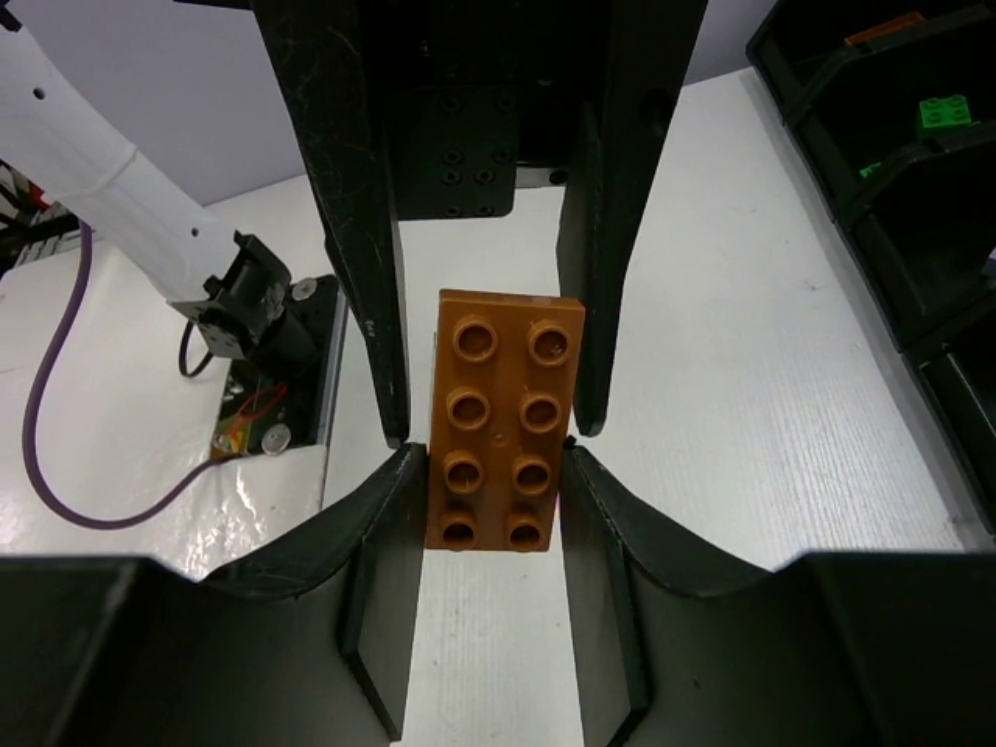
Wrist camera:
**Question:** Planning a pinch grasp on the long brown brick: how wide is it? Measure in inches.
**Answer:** 1.2 inches

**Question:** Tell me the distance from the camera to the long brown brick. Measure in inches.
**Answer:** 5.4 inches

